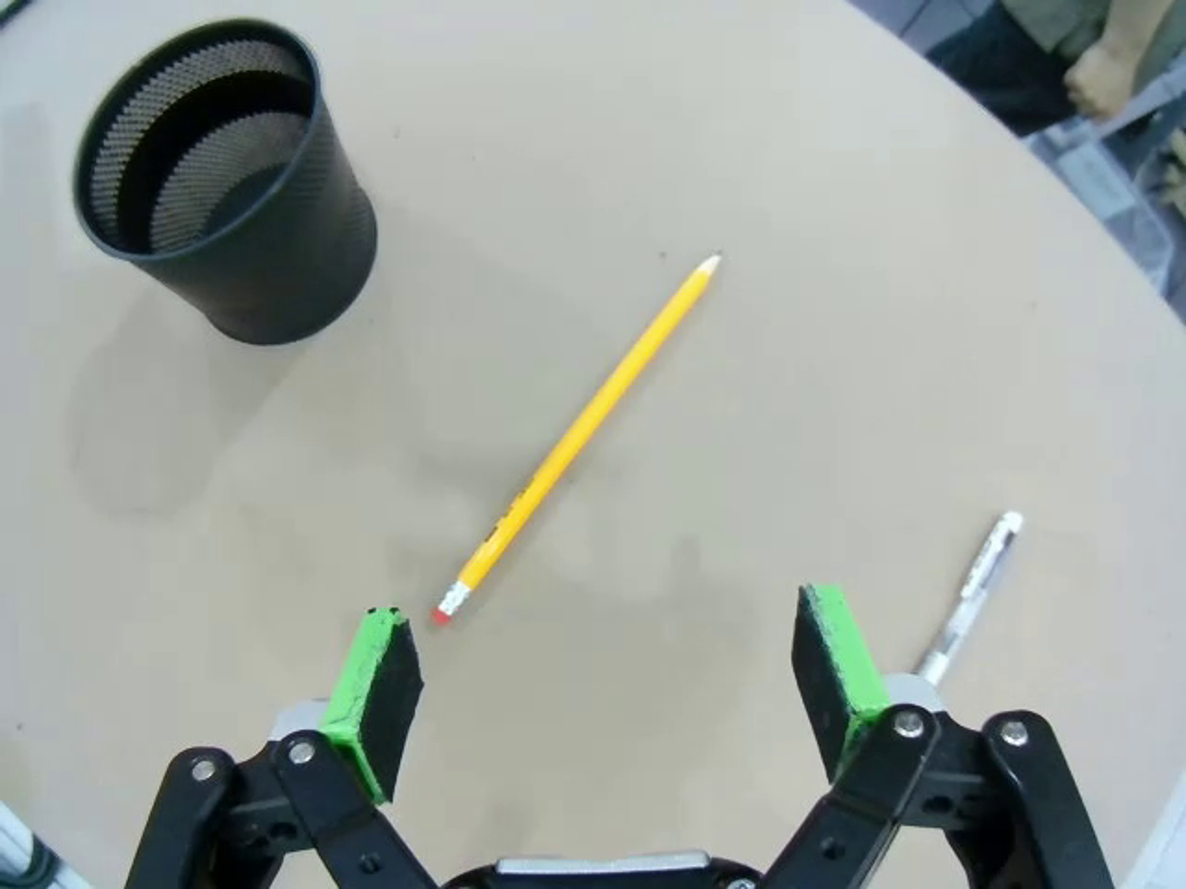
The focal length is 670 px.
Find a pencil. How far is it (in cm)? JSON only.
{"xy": [579, 436], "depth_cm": 24.8}
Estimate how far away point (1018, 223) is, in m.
0.294
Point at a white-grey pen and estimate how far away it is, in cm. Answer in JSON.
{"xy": [968, 593], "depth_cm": 27.0}
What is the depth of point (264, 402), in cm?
23.6
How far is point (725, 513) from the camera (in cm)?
25.8
